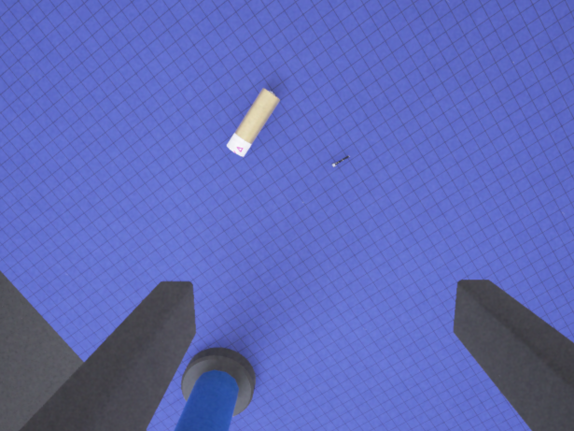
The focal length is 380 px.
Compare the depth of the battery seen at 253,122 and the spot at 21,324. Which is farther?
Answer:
The spot at 21,324 sits farther back.
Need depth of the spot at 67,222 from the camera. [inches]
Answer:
Depth: 17.4 inches.
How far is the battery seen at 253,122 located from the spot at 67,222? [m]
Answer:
Approximately 0.249 meters.
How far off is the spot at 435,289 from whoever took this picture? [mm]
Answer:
Maybe 432 millimeters.
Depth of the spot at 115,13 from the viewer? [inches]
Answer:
Roughly 15.1 inches.
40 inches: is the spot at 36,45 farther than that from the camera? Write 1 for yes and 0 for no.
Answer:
0
